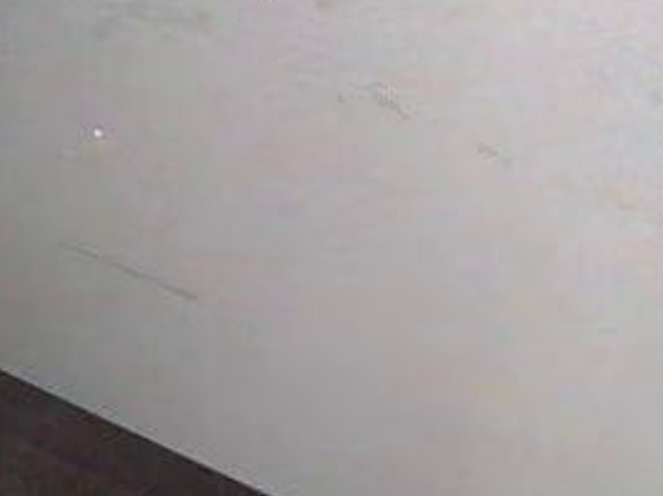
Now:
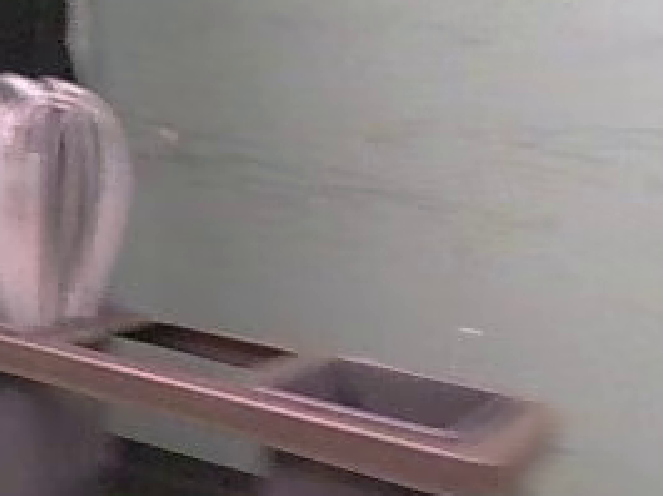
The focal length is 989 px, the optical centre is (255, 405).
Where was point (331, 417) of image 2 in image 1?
out of view
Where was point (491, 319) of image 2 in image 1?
[122, 124]
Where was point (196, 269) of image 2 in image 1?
out of view
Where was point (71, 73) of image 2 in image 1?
out of view
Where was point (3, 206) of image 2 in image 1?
out of view
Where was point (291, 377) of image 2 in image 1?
out of view
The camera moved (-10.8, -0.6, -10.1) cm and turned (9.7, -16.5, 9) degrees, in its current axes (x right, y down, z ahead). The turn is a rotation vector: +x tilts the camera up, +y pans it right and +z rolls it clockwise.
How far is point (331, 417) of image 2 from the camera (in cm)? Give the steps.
Same point in image 1: out of view, so can't triangulate
Depth ≈ 27.0 cm
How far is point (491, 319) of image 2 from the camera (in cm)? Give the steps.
Same point in image 1: (122, 124)
Lens distortion: small
Without the rotation = (122, 124) rotated by (-9.7, 16.5, -9) degrees = (380, 300)
Parallax in x = 380 - 491 = -111 px
Pixels from centre = 380 - 255 = 125 px
Depth = (focal length * move right - pixels from centre * move ahead) / parallax = (989 * (-10.8) - 125 * (-10.1)) / (-111) = (-10681.2 - (-1262.5)) / (-111) = -9418.7 / (-111) = 84.9 cm
